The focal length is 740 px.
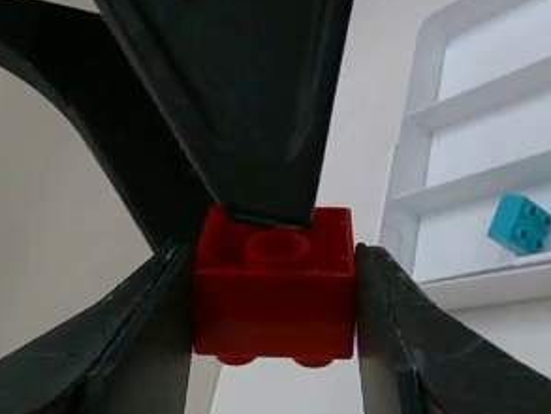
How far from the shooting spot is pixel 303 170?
0.098 m

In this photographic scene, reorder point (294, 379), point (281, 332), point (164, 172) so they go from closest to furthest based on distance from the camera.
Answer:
point (281, 332), point (164, 172), point (294, 379)

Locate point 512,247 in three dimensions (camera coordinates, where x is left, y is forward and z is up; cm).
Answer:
(-15.5, 47.6, -2.6)

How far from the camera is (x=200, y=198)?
7.20 inches

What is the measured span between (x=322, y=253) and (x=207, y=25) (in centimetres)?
5.8

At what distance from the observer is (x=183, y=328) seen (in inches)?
5.37

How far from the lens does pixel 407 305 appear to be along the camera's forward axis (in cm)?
10.7

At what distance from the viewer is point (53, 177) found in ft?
2.111

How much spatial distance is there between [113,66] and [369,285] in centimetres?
10.3

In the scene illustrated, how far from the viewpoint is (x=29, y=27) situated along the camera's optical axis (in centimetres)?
19.2

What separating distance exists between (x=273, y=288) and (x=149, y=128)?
0.224ft

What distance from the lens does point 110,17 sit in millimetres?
102

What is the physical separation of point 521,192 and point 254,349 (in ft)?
1.360

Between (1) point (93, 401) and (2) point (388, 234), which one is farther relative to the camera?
(2) point (388, 234)

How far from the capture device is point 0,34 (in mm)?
191

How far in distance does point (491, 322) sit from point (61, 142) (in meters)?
0.395

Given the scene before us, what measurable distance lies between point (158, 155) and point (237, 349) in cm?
6.2

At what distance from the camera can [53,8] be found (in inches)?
7.68

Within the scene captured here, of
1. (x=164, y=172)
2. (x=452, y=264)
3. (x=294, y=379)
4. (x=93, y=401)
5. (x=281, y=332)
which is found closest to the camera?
(x=93, y=401)

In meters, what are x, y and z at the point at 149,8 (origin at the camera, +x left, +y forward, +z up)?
(0.017, 0.100, 0.027)

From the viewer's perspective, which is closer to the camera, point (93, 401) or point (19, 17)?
point (93, 401)

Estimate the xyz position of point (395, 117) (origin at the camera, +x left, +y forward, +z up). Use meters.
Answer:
(-0.112, 0.681, 0.083)

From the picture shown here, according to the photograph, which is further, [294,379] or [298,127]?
[294,379]
